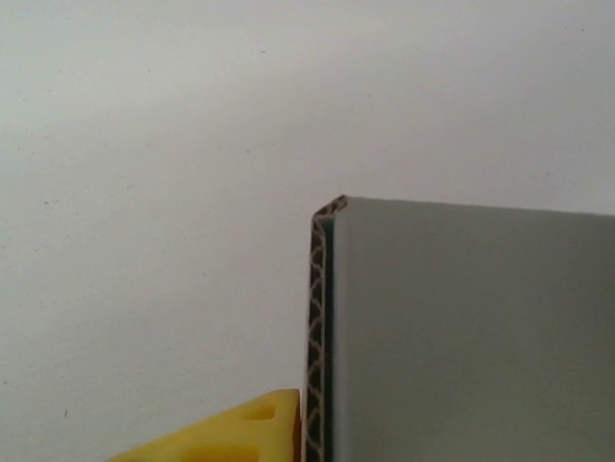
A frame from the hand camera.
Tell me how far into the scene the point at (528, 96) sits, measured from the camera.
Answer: Approximately 222 millimeters.
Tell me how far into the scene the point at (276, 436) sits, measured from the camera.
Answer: Approximately 71 millimeters.
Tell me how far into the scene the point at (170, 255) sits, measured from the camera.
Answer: Approximately 162 millimeters.
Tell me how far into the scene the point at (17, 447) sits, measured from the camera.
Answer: Approximately 127 millimeters.
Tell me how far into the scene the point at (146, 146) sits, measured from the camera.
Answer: Approximately 186 millimeters.
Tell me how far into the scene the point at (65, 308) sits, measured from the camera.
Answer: Approximately 149 millimeters.
